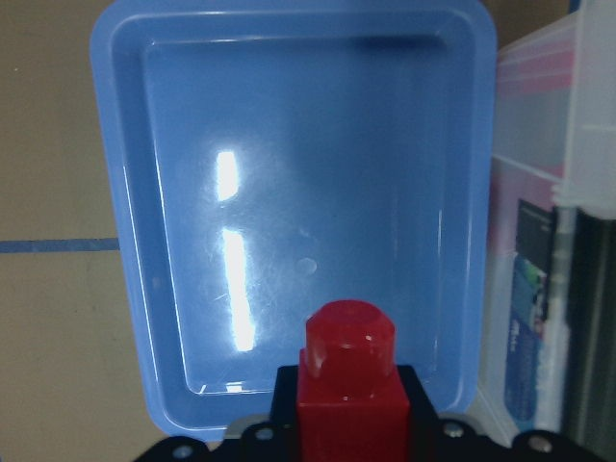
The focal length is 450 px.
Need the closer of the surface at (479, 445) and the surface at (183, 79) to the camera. surface at (479, 445)
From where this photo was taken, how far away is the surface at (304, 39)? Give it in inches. 12.0
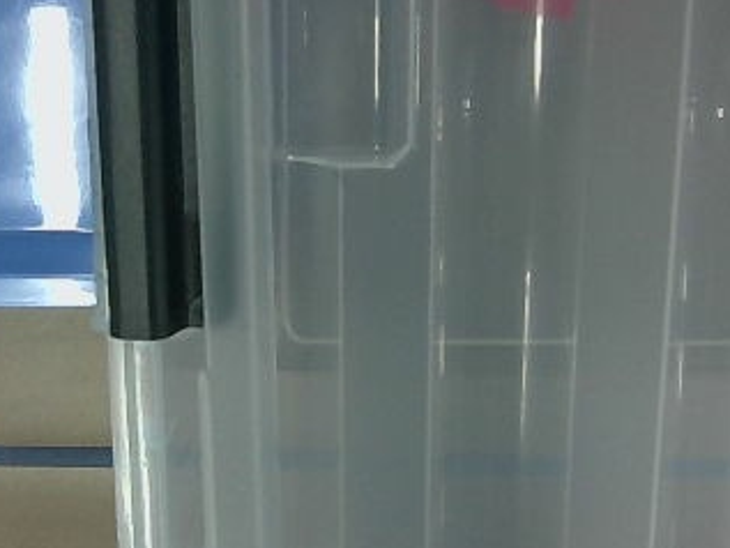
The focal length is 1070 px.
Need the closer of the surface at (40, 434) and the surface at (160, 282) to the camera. surface at (160, 282)
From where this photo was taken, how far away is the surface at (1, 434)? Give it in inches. 18.0
